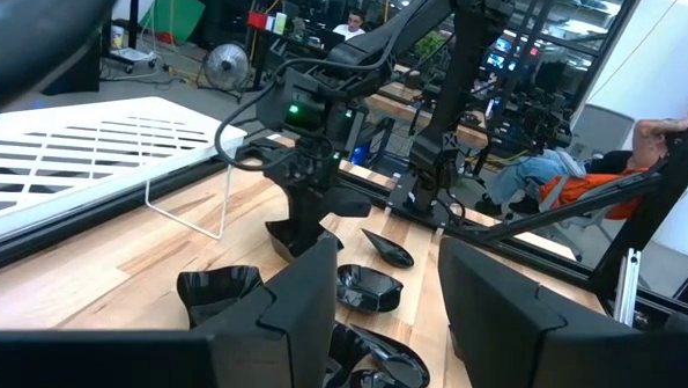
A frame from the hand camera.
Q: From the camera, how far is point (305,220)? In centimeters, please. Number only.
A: 51.0
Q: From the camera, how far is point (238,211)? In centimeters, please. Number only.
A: 60.3
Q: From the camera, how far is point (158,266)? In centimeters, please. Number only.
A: 44.5
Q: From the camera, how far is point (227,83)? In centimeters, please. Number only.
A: 428.6
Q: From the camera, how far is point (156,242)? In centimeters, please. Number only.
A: 48.1
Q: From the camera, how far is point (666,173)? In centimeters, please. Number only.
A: 57.0
